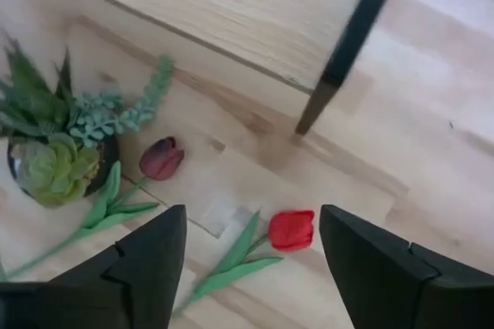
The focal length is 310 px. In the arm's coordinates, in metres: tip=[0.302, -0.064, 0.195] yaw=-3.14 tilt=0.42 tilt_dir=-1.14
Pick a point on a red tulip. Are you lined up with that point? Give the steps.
Red tulip: at (291, 228)
Spot straight below the gripper: (279, 192)
Error right in the image ≈ 0.012 m
Error up in the image ≈ -0.035 m
Image right, in the arm's axes = (cos(yaw), sin(yaw)) = (cos(-3.14), sin(-3.14)) = (-1.000, -0.002)
Image up, in the arm's axes = (-sin(yaw), cos(yaw)) = (0.002, -1.000)
Move = error right × image right + error up × image up = 0.012 × (-1.000, -0.002) + (-0.035) × (0.002, -1.000) = (-0.012, 0.035) m
Target = tip + move = (0.302, -0.064) + (-0.012, 0.035) = (0.290, -0.029) m
Length of the move = √((-0.012)² + 0.035²) = 0.037 m
Lined up (within 0.02 m)? 0.037 ≥ 0.02, so no
